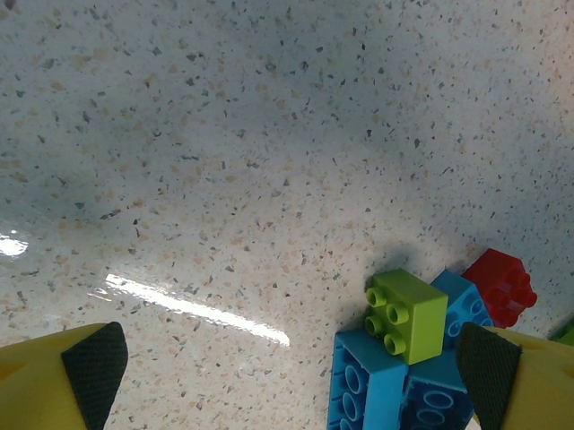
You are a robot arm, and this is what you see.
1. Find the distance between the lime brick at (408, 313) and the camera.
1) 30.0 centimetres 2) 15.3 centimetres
2)
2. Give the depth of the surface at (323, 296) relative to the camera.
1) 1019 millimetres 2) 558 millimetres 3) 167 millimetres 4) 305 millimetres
3)
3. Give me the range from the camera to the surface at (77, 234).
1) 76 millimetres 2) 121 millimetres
2)
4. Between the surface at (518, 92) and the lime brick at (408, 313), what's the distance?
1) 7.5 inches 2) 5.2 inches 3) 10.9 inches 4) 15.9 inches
2)
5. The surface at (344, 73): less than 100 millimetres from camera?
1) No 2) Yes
1)
